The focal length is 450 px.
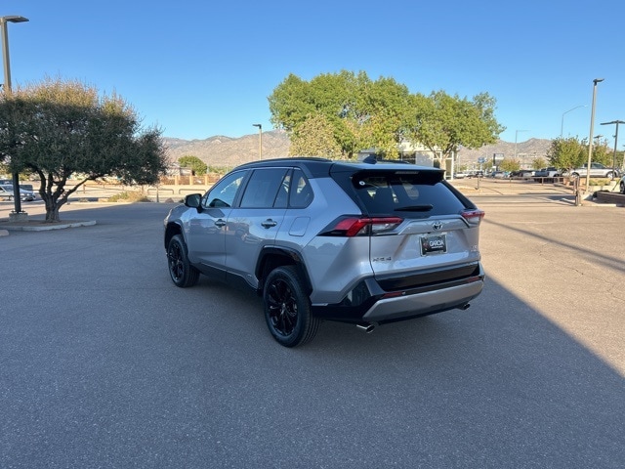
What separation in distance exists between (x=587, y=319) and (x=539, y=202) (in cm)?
2239

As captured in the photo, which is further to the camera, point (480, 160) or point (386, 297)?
point (480, 160)

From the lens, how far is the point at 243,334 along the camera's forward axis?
4816 mm

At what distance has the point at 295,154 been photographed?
37156 millimetres

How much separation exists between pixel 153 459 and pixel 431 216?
2.77 meters

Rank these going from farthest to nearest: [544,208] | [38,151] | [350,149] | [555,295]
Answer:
[350,149], [544,208], [38,151], [555,295]

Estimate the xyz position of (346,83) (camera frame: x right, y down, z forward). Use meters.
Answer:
(3.55, -15.88, 47.62)

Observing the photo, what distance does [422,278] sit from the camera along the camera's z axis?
3869 mm

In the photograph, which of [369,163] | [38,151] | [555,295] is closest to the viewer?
[369,163]

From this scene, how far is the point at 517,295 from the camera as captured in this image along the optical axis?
21.1 feet

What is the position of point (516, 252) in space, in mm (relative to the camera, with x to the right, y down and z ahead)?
(4450, 395, 9891)

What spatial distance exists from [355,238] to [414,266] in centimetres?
59

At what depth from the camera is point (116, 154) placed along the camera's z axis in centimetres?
1469

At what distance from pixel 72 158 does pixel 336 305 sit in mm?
13085

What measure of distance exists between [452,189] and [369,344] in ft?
5.90

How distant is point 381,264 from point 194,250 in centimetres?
329

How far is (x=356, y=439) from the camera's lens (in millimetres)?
2926

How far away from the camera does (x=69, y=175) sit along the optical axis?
15188 millimetres

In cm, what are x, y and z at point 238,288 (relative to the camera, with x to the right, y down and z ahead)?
(-86, 63, 529)

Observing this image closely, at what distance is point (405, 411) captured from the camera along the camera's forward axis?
3256mm

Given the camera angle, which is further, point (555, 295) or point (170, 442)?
point (555, 295)

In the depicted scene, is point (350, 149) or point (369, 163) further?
point (350, 149)

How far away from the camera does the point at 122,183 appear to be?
15.9m
